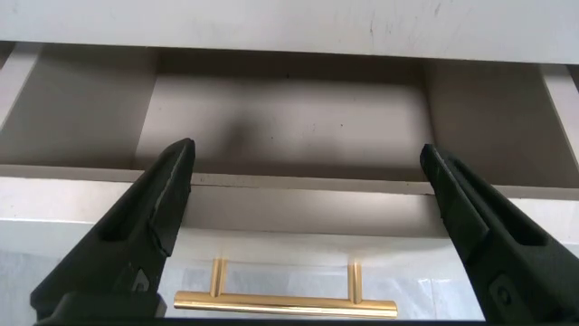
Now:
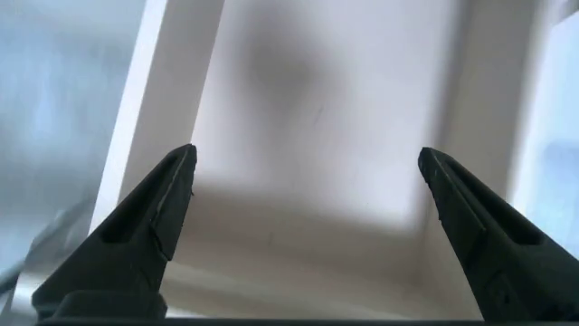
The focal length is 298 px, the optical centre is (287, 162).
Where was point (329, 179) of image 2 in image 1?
out of view
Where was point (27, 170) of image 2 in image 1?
out of view
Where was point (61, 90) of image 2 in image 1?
out of view
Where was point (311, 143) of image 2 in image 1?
out of view
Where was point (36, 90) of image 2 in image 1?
out of view
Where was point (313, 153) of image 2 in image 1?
out of view
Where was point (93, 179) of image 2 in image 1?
out of view
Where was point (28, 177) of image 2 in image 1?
out of view
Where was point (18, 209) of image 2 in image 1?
out of view
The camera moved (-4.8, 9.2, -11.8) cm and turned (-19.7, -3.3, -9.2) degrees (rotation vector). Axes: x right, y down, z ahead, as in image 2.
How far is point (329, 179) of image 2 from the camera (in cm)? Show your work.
Match in image 1: out of view, so can't triangulate
Depth by eye: about 39.6 cm
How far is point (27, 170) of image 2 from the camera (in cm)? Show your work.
Match in image 1: out of view, so can't triangulate
Depth by eye: about 78.4 cm
